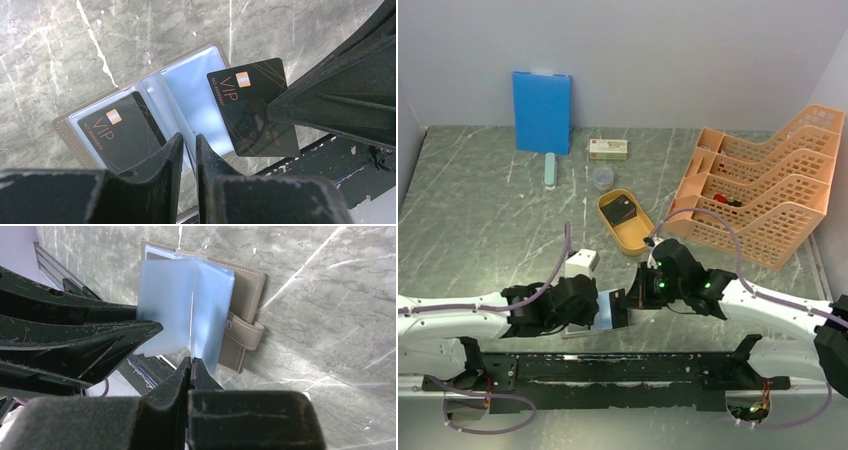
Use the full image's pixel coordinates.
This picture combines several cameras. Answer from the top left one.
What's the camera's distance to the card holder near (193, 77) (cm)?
18.7
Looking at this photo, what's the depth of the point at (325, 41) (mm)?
234
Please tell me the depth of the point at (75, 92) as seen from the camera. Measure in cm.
16.5
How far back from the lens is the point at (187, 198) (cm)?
20.7
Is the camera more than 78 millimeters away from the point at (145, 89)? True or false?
True.
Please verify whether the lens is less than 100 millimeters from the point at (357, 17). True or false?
False.
